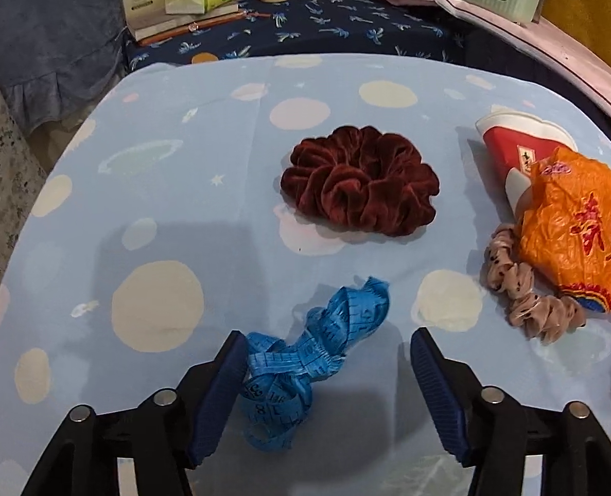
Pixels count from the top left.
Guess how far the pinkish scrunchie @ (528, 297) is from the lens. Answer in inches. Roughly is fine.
~5 in
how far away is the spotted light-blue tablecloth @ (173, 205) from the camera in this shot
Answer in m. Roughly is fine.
~0.18 m
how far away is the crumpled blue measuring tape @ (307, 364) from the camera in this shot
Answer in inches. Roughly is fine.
~4 in
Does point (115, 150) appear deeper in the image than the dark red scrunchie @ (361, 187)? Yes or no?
Yes
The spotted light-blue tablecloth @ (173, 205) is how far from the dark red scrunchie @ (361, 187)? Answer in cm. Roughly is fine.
~11 cm
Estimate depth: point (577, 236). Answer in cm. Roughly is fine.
~12 cm
